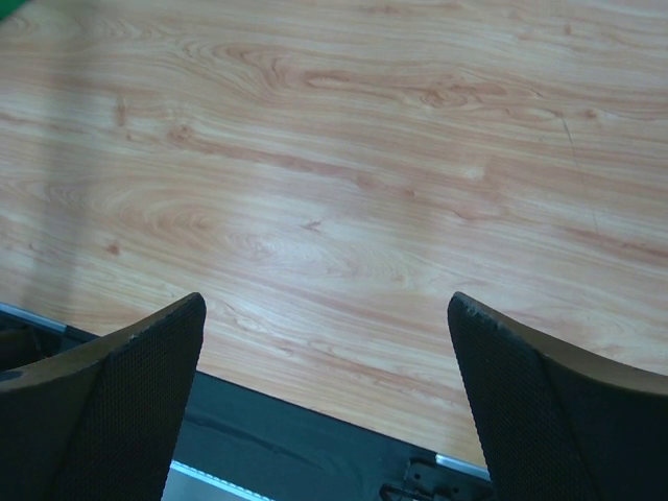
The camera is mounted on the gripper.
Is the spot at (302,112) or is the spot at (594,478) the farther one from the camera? the spot at (302,112)
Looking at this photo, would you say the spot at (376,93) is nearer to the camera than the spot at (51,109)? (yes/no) yes
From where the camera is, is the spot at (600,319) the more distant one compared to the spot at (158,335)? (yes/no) yes
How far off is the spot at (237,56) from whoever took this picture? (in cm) 46.0 centimeters
